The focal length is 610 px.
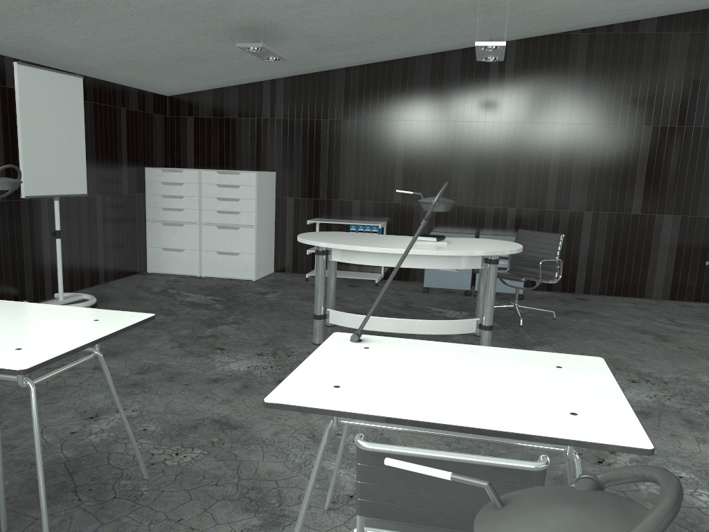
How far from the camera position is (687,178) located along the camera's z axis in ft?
20.1

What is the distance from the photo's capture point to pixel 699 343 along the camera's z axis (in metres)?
4.72

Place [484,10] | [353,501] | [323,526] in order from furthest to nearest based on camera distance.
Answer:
[484,10] > [353,501] > [323,526]

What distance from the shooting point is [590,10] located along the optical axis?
544 cm

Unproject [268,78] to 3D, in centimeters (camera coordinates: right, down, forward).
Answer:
(-96, -208, 681)

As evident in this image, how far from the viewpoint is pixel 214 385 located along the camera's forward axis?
345 cm

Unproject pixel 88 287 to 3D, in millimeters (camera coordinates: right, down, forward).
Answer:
(-2572, 204, 5932)

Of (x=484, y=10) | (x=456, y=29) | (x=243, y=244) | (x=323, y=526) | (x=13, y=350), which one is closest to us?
(x=13, y=350)

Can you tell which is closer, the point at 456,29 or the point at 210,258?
the point at 456,29

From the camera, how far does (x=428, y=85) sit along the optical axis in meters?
6.53

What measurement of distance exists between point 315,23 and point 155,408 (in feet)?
10.7

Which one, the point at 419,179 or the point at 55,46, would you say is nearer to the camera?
the point at 55,46

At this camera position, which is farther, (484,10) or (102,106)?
(102,106)

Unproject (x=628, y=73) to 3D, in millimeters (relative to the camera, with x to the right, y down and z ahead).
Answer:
(2722, -1917, 6104)

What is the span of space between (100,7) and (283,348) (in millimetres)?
2508

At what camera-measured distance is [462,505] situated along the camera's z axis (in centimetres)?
128

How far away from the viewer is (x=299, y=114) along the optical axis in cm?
685

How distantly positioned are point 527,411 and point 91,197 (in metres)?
5.36

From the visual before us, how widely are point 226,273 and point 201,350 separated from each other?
2.66 meters

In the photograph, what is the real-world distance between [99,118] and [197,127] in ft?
4.52

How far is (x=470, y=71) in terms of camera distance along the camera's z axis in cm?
642

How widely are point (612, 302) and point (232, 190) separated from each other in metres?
4.07

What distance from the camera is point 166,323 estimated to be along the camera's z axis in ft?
15.5
